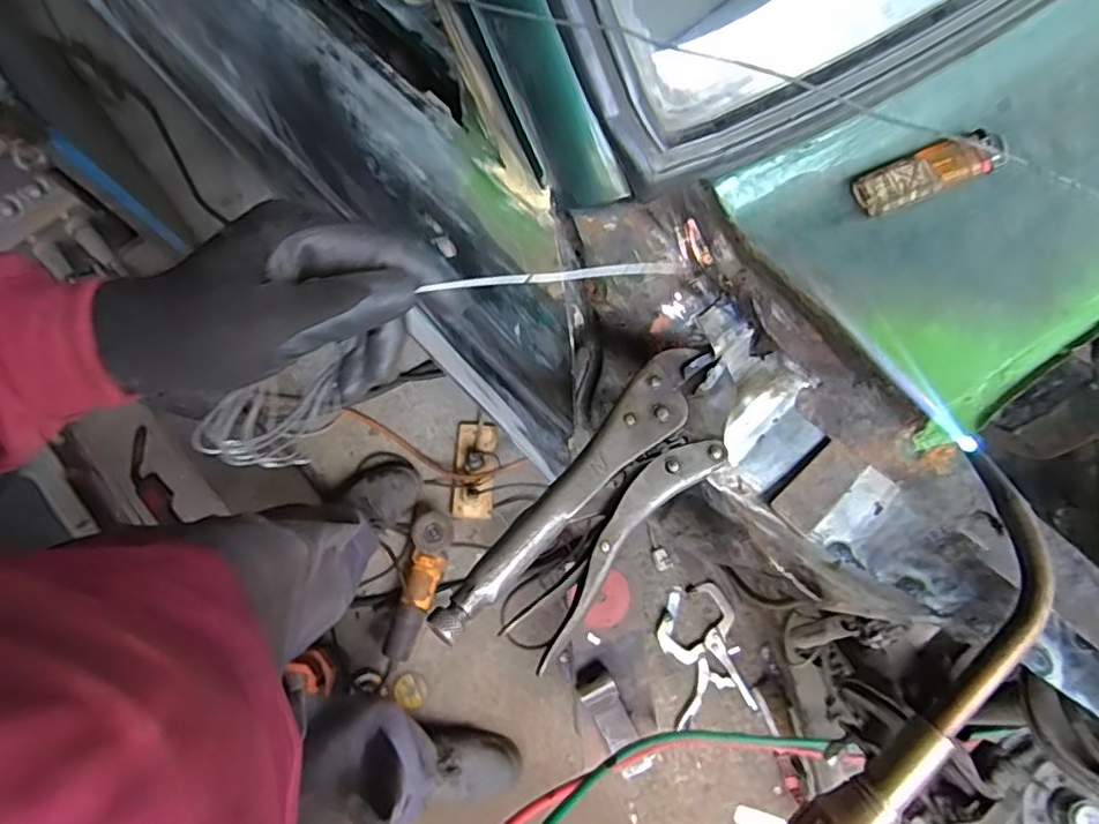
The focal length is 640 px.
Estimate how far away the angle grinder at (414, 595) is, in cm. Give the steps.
Edges: (435, 507), (396, 665)
Real size ~ 32.1 cm
Size in pixels = sqrt((435 - 396)**2 + (665 - 507)**2) = 163 px
Distance from the camera = focal length * real size / size in pixels = 640 * 32.1 / 163 = 126.0 cm
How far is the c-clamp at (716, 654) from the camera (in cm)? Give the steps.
Edges: (671, 590), (698, 714)
Real size ~ 25.5 cm
Size in pixels = sqrt((698 - 671)**2 + (714 - 590)**2) = 127 px
Distance from the camera = focal length * real size / size in pixels = 640 * 25.5 / 127 = 128.5 cm
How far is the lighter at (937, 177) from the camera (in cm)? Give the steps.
Edges: (855, 200), (1002, 141)
Real size ~ 8.4 cm
Size in pixels = sqrt((1002 - 855)**2 + (200 - 141)**2) = 158 px
Distance from the camera = focal length * real size / size in pixels = 640 * 8.4 / 158 = 34.0 cm
